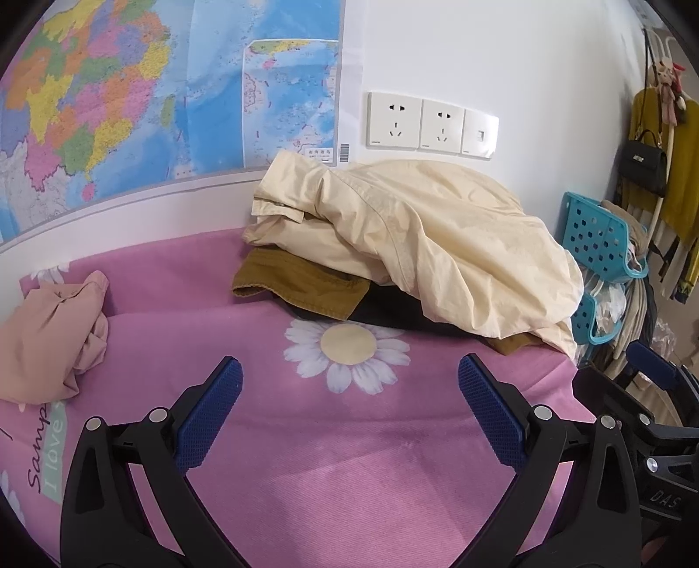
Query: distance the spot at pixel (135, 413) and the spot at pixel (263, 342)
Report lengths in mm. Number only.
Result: 172
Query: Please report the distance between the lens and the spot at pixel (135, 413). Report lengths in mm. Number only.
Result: 185
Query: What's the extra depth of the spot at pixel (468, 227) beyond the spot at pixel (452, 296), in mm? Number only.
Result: 47
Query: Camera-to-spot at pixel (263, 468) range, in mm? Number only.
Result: 172
